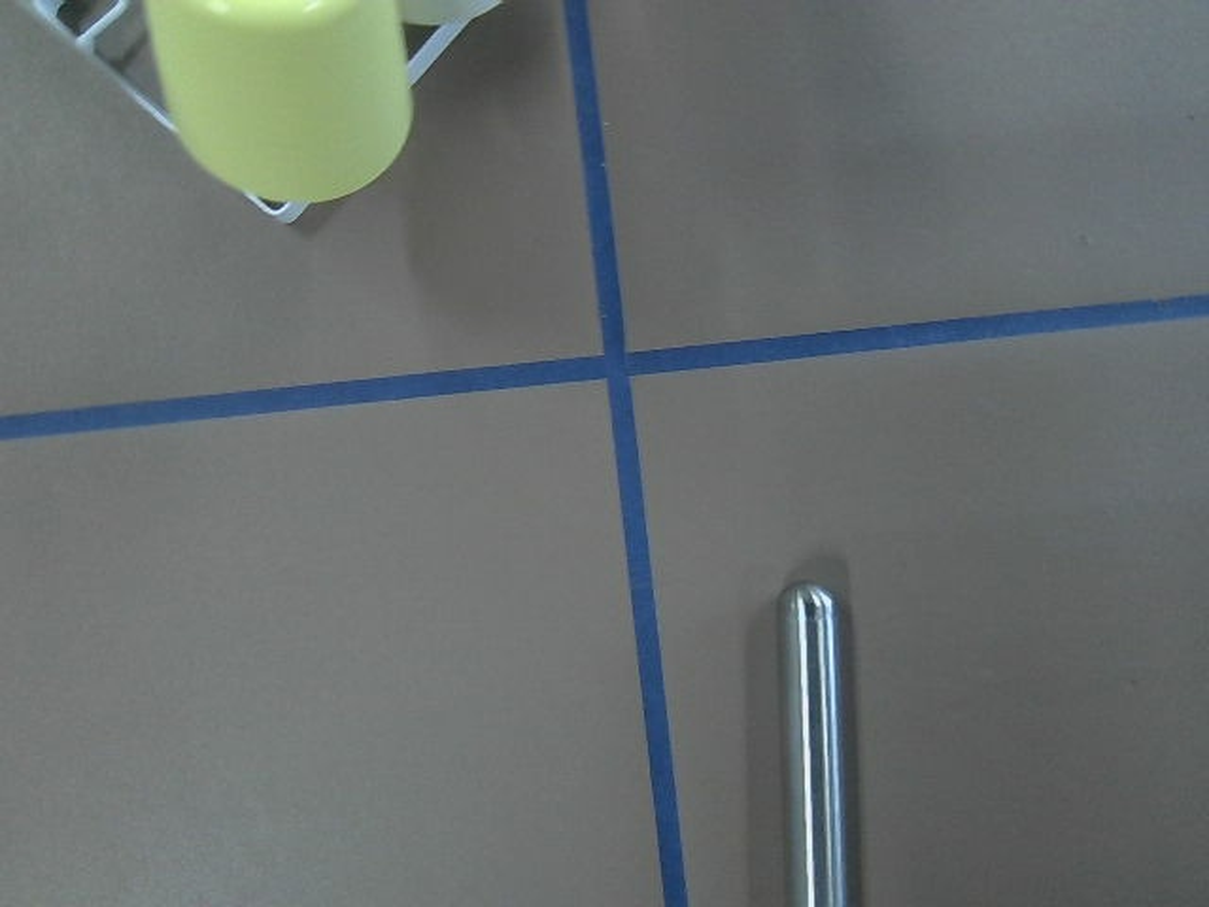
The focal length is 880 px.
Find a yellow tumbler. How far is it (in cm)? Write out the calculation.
Location: (288, 93)
Edge pixels: (167, 101), (410, 101)
Size in pixels = 410 - 167 = 243 px
Real size ~ 6.9 cm
Depth = focal length * real size / size in pixels = 880 * 6.9 / 243 = 25.0 cm
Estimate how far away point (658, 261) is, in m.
0.37
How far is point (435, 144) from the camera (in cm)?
36.1
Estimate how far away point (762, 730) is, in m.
0.37
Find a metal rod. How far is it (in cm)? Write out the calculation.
Location: (817, 864)
Edge pixels: (784, 746), (841, 744)
Size in pixels = sqrt((841 - 784)**2 + (746 - 744)**2) = 57 px
Real size ~ 2.3 cm
Depth = focal length * real size / size in pixels = 880 * 2.3 / 57 = 35.5 cm
